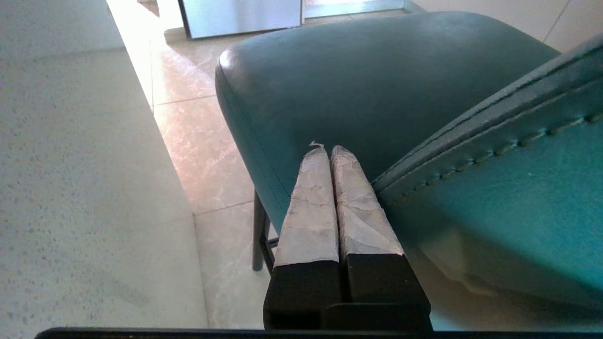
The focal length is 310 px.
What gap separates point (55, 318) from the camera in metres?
0.180

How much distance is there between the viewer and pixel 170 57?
1.549 m

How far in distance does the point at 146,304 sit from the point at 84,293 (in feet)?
0.492

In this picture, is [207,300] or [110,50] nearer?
[110,50]

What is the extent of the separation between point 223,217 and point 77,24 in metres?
0.663

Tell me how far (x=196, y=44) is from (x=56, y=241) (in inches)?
66.35

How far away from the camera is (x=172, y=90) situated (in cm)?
135.3

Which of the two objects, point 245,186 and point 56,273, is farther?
point 245,186

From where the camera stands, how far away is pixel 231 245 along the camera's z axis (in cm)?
85.4

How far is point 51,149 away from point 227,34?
164.2 cm

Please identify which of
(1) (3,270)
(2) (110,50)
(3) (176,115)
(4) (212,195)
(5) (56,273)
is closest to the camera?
(1) (3,270)

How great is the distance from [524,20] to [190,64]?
151.0 centimetres

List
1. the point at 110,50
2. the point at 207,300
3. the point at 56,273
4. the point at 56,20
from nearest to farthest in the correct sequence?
the point at 56,273 → the point at 56,20 → the point at 110,50 → the point at 207,300

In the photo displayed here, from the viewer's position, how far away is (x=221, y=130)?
1190 mm

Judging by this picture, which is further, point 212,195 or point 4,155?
point 212,195

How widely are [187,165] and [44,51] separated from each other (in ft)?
2.756

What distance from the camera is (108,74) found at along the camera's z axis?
394mm

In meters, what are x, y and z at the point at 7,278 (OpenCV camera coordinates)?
(-0.145, 0.052, 0.149)

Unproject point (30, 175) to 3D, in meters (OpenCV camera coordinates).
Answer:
(-0.167, 0.001, 0.185)

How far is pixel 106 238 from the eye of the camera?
0.916ft

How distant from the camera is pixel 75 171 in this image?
0.808ft

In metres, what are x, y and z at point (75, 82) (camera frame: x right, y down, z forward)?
(-0.213, -0.086, 0.283)

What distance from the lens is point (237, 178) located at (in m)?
1.025
